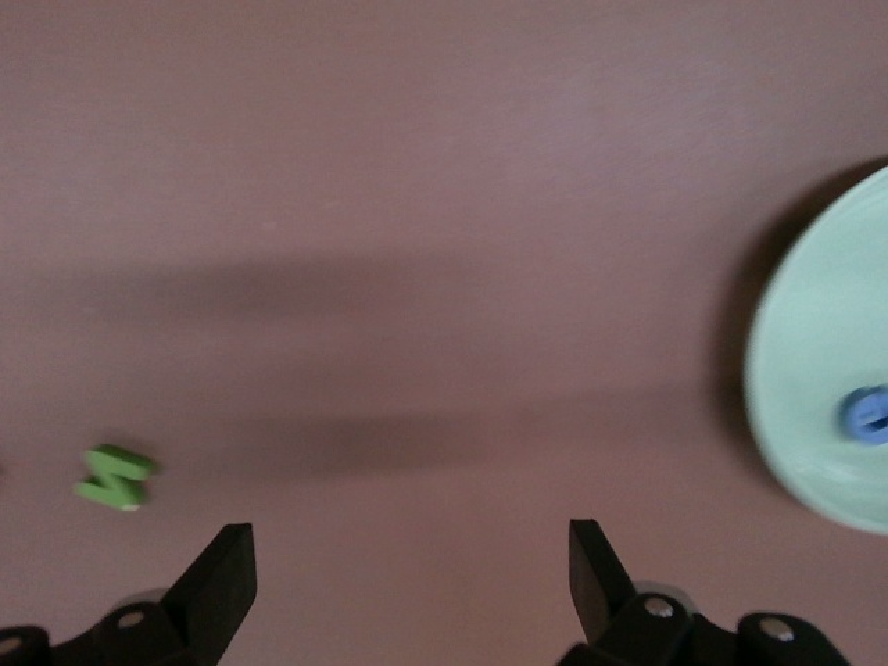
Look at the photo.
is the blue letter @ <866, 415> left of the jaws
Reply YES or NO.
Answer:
NO
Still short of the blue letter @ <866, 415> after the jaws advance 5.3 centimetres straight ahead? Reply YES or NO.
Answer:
YES
